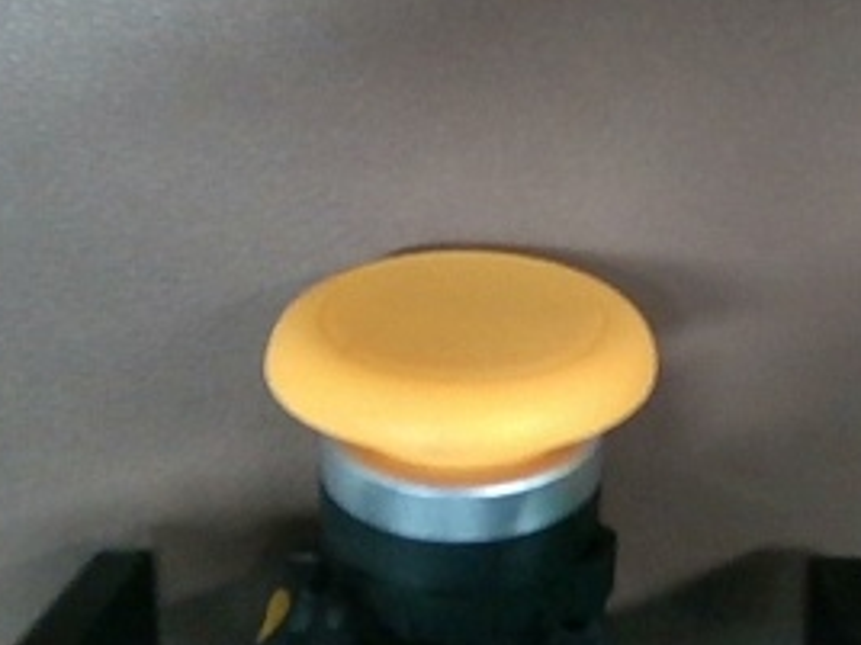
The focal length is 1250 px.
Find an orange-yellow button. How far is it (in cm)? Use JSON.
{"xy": [464, 367], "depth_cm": 11.9}
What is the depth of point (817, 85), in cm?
13.9
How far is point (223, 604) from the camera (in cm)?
15.4
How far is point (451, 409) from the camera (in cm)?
11.7
